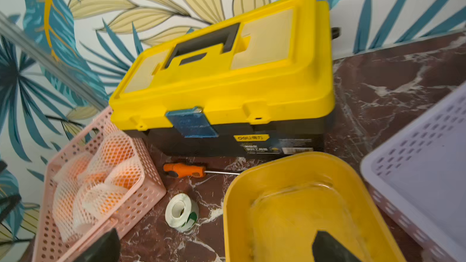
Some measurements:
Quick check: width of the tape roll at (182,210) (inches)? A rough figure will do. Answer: 2 in
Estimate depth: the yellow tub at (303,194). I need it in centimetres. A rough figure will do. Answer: 29 cm
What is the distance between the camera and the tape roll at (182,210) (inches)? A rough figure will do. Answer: 14 in
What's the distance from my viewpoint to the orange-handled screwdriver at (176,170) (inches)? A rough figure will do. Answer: 16 in
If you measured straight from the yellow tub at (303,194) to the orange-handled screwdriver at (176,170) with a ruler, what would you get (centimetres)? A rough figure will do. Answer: 23 cm
